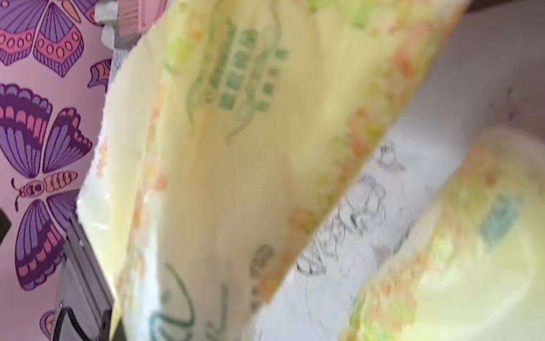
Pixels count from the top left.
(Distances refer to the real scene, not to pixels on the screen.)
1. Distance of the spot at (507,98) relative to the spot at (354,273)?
11.3 cm.
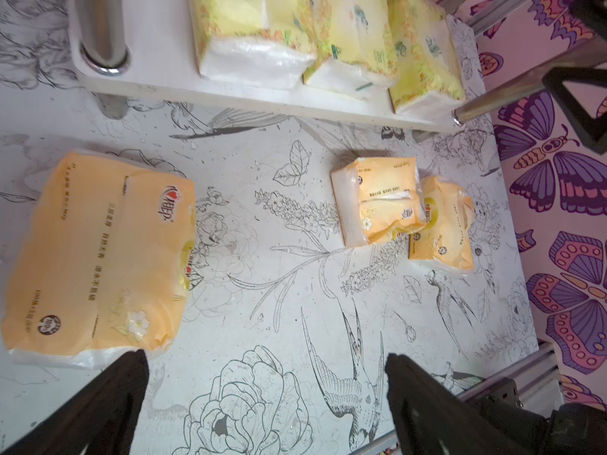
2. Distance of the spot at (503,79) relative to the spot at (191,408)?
87.0 cm.
